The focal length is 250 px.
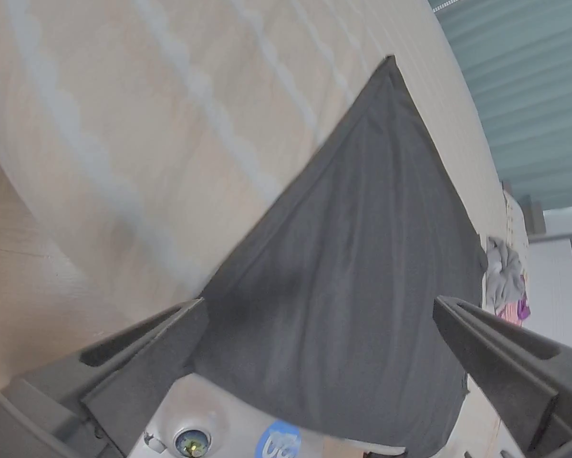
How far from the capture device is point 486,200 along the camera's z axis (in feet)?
2.37

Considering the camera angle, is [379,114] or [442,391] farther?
[442,391]

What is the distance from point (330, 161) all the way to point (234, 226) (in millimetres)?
102

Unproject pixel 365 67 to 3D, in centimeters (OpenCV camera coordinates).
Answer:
(10.0, -20.7, 26.5)

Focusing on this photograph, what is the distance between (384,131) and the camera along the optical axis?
0.865 ft

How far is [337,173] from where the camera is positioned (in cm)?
21.1

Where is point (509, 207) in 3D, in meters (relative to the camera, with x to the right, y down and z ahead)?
(1.345, -0.078, 1.143)

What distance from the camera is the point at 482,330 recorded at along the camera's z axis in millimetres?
60

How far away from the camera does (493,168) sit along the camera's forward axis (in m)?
1.06

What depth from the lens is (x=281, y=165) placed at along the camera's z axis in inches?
7.11

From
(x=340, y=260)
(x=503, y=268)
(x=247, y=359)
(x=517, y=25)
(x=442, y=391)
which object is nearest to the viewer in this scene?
(x=247, y=359)

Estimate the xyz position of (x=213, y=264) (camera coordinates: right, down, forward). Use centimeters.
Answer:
(-4.4, 2.2, 15.0)

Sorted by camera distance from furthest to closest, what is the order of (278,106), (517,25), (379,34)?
(517,25), (379,34), (278,106)

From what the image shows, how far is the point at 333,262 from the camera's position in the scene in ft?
0.66

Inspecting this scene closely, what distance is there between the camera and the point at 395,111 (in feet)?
0.93

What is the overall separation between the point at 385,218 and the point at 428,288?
0.474 feet

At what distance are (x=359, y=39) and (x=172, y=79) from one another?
27.2 cm

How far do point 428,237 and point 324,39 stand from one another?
11.54 inches

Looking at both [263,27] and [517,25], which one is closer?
[263,27]

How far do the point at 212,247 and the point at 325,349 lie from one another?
0.12 m

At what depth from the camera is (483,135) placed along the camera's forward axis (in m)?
0.98

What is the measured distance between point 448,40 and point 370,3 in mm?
1236

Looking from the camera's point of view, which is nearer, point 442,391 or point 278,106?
point 278,106
